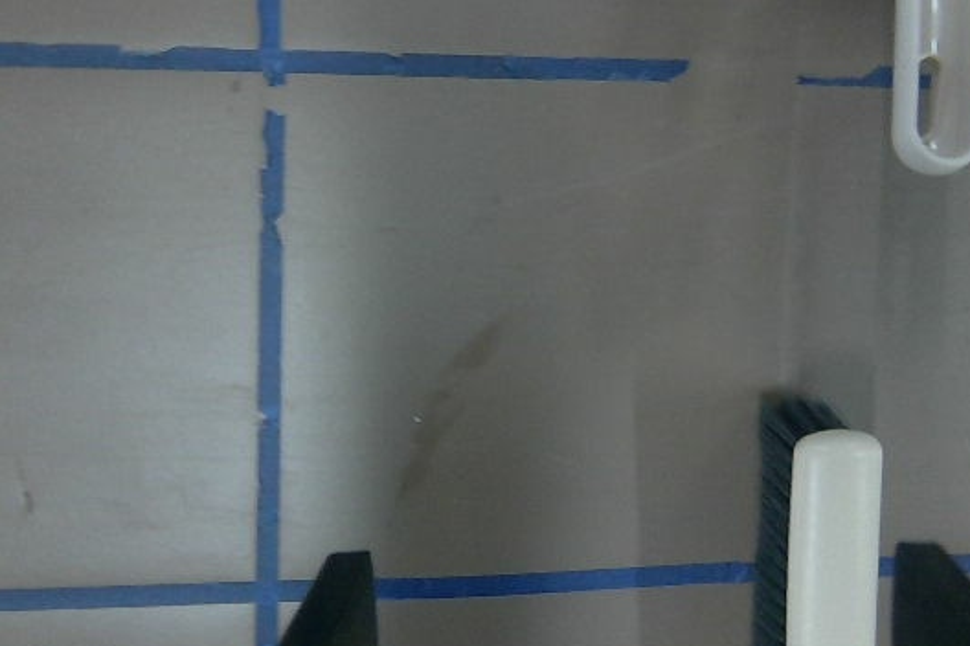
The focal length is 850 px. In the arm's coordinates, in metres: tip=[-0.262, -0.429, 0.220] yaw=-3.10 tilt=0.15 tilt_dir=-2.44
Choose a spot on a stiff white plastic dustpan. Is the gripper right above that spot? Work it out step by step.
Stiff white plastic dustpan: at (943, 13)
Going straight down, the gripper lands at: (532, 381)
Offset right in the image: about 0.153 m
Offset up in the image: about 0.148 m
Image right, in the arm's axes = (cos(yaw), sin(yaw)) = (cos(-3.10), sin(-3.10)) = (-0.999, -0.042)
Image up, in the arm's axes = (-sin(yaw), cos(yaw)) = (0.042, -0.999)
Move = offset right * image right + offset up * image up = 0.153 * (-0.999, -0.042) + 0.148 * (0.042, -0.999) = (-0.147, -0.154) m
Target = tip + move = (-0.262, -0.429) + (-0.147, -0.154) = (-0.409, -0.583) m
Length of the move = sqrt((-0.147)^2 + (-0.154)^2) = 0.213 m
Lined up (within 0.02 m)? 0.213 >= 0.02, so no
